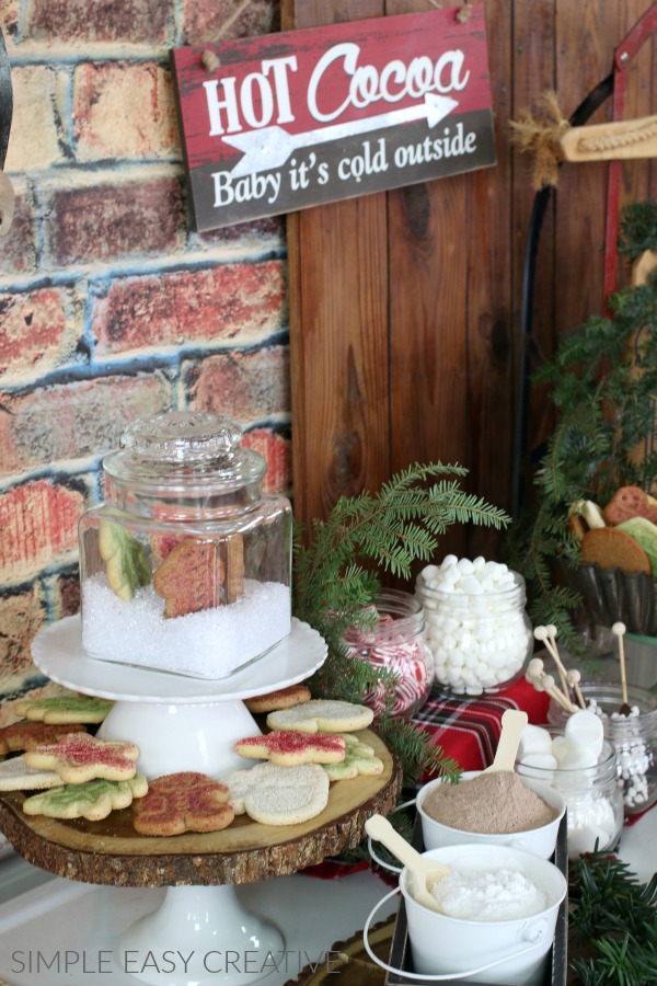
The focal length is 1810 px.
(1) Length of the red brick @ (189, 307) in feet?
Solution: Approximately 0.5 feet.
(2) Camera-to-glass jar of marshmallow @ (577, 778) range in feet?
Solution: It's about 4.5 feet away.
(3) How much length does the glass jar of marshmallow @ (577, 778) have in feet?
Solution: I'd put the glass jar of marshmallow @ (577, 778) at 0.3 feet.
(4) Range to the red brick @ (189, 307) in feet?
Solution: 5.0 feet.
